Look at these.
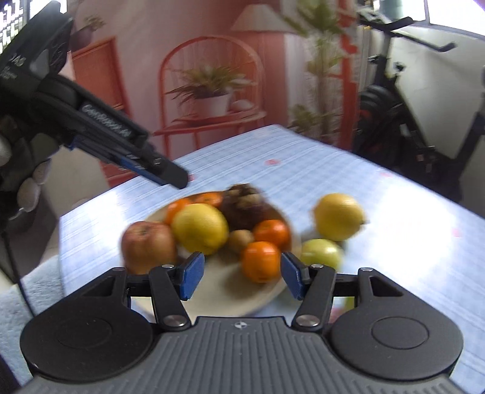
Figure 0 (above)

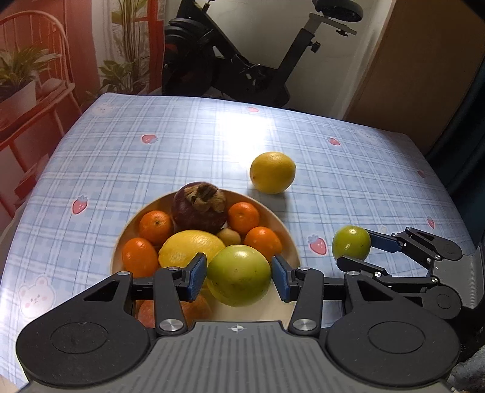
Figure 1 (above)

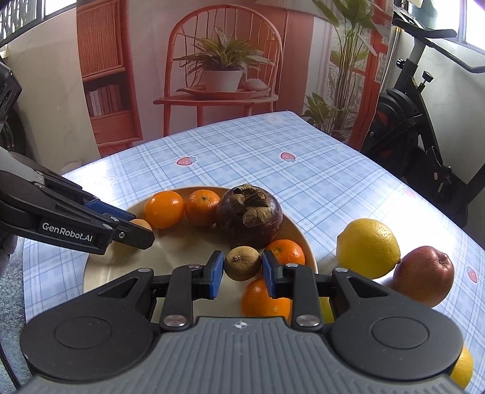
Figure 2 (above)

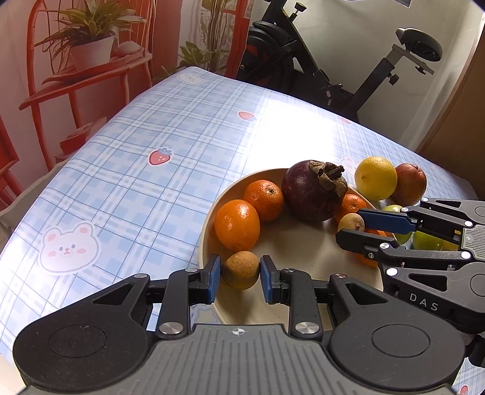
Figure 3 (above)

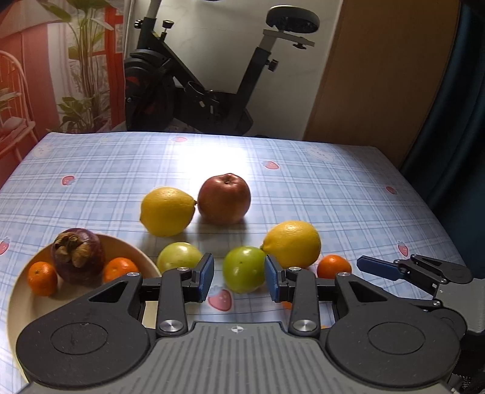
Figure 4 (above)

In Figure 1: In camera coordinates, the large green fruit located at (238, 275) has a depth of 13.9cm.
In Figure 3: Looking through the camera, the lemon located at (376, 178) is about 24.1cm away.
